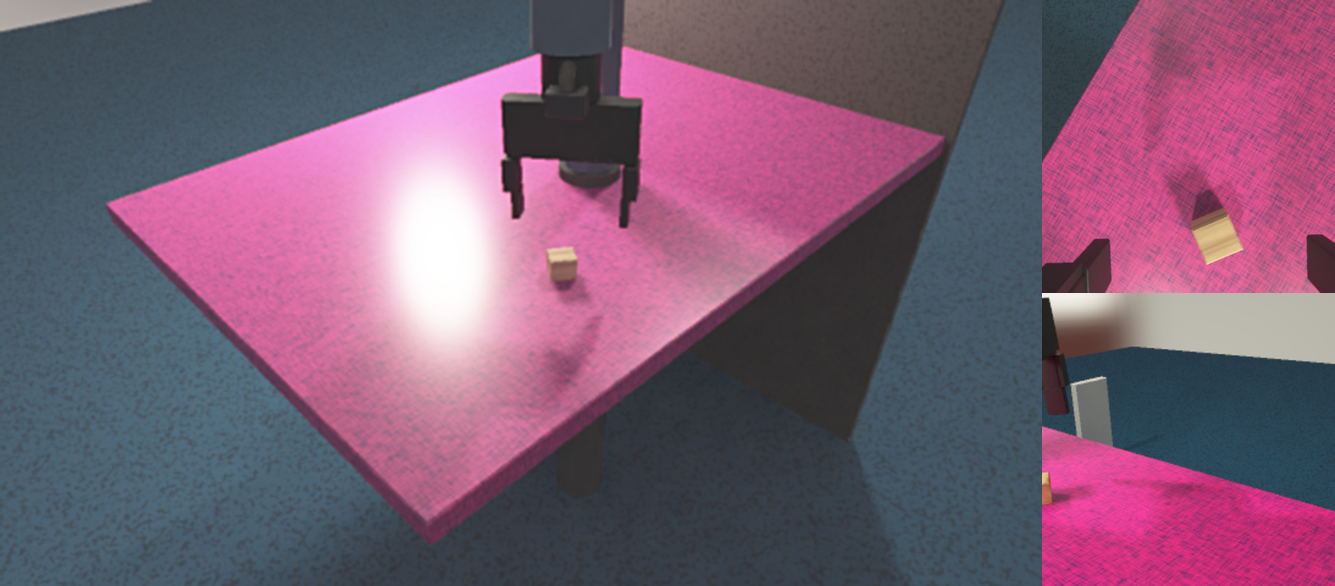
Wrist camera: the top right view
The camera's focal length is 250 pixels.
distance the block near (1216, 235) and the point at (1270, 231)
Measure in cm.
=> roughly 5.6 cm
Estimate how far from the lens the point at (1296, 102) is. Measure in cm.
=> roughly 22.0 cm
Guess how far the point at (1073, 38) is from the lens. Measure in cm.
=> roughly 91.1 cm
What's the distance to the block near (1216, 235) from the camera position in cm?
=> roughly 19.0 cm
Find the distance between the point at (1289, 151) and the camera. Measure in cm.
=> roughly 21.8 cm
